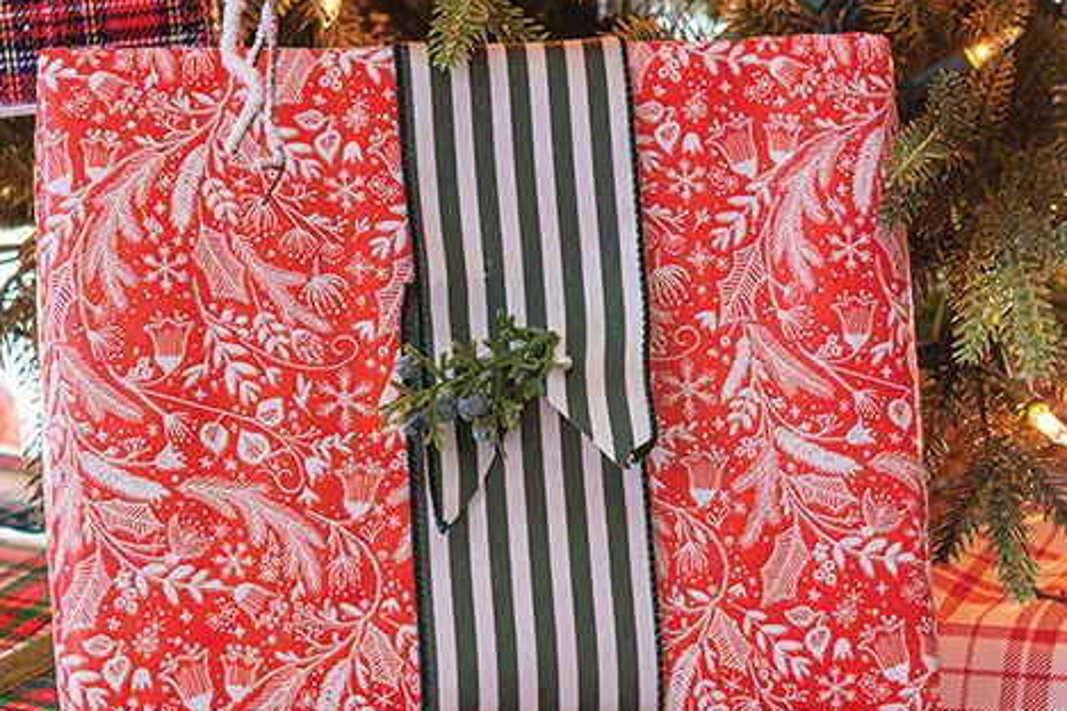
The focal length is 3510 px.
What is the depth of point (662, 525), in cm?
125.9
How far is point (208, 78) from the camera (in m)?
1.262
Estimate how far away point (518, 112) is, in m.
1.275
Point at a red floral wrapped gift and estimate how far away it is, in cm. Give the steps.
Location: (475, 404)
Opposite edges: (44, 404), (915, 413)
Span in pixels = √((915 - 44)² + (413 - 404)²) = 871 px
Real span ≈ 31.1 cm
Distance = focal length × real span / span in pixels = 3510 × 31.1 / 871 = 125.3 cm
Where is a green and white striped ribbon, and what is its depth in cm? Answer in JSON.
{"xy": [568, 452], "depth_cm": 126.1}
